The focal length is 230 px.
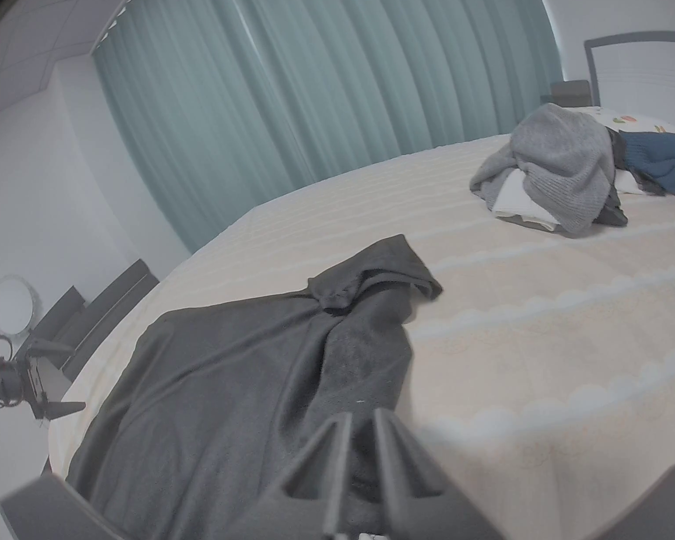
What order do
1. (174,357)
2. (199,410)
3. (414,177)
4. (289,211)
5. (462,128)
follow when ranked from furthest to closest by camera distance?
(462,128), (289,211), (414,177), (174,357), (199,410)

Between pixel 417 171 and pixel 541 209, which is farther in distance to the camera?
pixel 417 171

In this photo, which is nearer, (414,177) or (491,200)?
(491,200)

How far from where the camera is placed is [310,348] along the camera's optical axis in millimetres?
152

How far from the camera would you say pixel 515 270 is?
16.3cm

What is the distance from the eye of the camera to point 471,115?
1018 millimetres

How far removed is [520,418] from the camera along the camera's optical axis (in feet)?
0.259

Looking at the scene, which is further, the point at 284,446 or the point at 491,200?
the point at 491,200

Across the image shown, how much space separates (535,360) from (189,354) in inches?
13.50

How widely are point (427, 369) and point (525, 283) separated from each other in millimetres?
112

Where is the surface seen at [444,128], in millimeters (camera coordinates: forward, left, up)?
(1104, -587, 825)

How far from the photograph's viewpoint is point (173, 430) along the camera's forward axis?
0.507 ft

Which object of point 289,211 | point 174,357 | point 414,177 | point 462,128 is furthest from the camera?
point 462,128

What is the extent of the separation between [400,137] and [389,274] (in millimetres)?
1342

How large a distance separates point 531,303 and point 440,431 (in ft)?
0.378

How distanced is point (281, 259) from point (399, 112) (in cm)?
122.7

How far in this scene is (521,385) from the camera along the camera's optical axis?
0.092m

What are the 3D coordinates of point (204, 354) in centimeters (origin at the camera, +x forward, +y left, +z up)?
(23.3, 15.7, -9.3)

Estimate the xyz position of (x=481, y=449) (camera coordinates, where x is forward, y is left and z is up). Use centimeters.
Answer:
(7.7, -7.0, -8.7)

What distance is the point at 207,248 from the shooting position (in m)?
0.876

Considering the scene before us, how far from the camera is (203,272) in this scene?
57.1 cm

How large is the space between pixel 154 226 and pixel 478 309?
105.50 inches

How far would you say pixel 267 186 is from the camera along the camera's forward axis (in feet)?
5.227
